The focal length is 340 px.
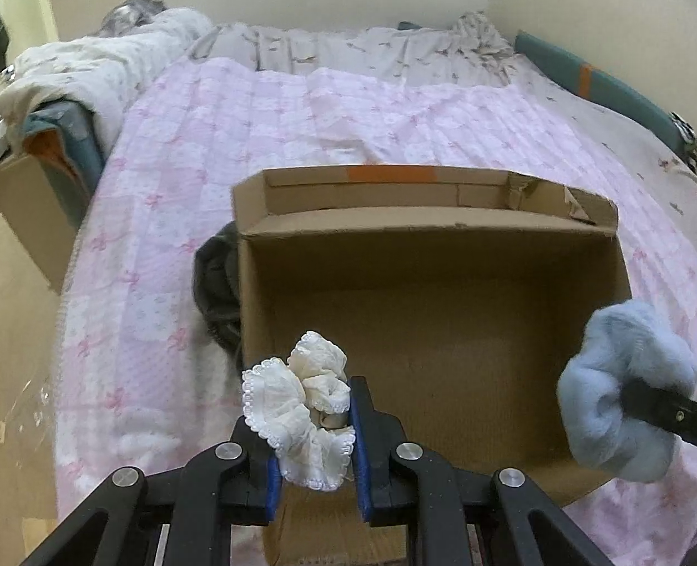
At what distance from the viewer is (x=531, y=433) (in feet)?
0.837

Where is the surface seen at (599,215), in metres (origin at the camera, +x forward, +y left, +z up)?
(0.235, -0.220, 0.060)

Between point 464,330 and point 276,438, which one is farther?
point 464,330

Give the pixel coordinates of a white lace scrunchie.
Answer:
(304, 418)

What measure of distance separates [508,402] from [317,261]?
0.675ft

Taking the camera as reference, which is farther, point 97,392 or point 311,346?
point 97,392

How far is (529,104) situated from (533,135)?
0.229 meters

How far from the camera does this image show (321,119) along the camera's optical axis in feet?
1.916

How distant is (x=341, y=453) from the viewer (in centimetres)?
8.7

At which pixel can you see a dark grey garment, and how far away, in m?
(216, 290), 0.293 m

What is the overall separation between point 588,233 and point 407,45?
4.009 feet

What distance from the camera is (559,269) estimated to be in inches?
11.14

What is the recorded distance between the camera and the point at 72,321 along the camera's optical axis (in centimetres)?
28.9

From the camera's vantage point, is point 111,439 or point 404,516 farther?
point 111,439

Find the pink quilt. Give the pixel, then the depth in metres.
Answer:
(321, 129), 0.562 metres

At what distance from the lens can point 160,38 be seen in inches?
23.52

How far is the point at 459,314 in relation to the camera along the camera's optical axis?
28.6 centimetres

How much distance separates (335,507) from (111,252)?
352 millimetres

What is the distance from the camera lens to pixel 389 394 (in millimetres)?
259

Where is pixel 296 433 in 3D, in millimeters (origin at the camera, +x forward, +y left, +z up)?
(86, 14, -41)
